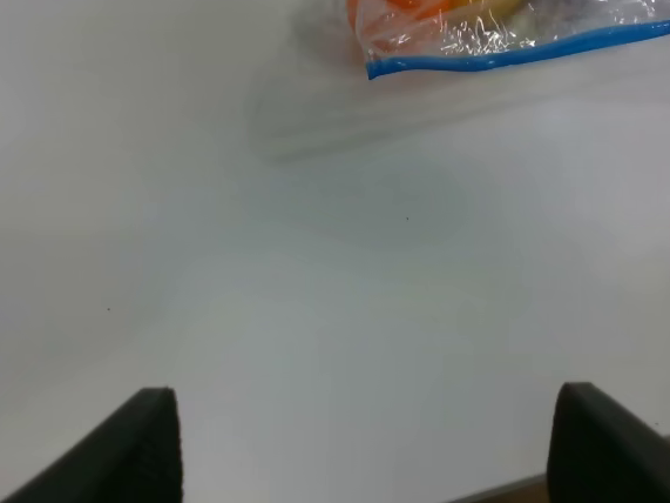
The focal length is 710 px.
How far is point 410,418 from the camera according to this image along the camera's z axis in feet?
1.261

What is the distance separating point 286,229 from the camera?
466mm

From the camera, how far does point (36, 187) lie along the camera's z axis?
484 millimetres

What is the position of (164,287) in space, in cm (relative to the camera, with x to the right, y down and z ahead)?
(-10.3, 2.2, 43.6)

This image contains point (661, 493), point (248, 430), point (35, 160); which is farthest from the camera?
point (35, 160)

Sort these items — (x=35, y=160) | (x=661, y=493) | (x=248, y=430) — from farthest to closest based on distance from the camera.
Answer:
(x=35, y=160), (x=248, y=430), (x=661, y=493)

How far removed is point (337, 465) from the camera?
1.205 feet

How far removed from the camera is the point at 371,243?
46.0 cm

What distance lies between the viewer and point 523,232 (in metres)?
0.469

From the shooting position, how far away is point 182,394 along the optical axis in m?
0.391

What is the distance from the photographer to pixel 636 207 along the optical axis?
485 mm

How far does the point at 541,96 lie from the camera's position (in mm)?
555

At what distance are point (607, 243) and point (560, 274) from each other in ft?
0.144

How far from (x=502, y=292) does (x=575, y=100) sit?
200 millimetres

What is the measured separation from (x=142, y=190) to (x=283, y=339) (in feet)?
0.500

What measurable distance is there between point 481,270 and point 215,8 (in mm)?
338

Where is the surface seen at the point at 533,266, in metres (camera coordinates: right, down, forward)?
(0.126, 0.009, 0.451)

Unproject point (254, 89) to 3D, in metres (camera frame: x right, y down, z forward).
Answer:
(-0.062, -0.124, 0.552)

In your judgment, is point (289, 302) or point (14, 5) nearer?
point (289, 302)

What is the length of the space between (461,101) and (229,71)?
0.183 meters

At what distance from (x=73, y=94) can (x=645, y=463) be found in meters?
0.529

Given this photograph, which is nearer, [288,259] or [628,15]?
[288,259]

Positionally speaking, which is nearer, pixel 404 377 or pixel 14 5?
pixel 404 377
